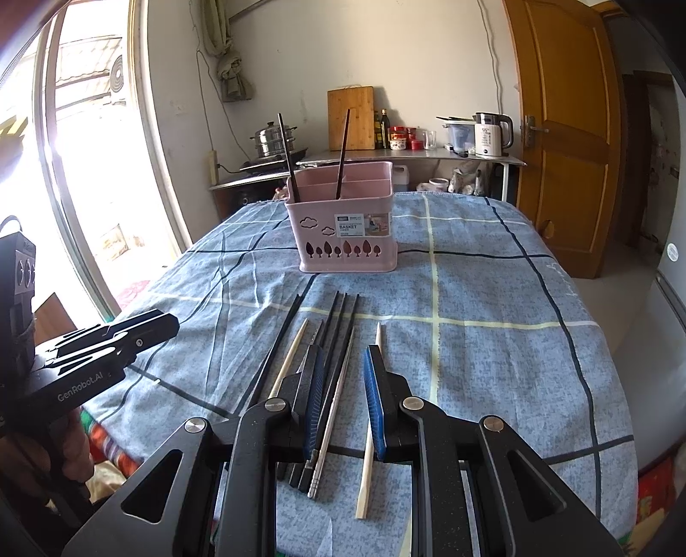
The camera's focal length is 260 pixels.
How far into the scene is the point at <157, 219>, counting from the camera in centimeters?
134.2cm
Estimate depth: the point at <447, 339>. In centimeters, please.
25.1cm
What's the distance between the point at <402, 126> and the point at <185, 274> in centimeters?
156.1cm
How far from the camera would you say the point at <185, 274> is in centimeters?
45.6cm
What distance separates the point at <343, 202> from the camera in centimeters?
32.5cm
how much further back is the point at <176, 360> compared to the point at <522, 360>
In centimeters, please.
6.1cm
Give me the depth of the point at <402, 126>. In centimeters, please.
142.7cm
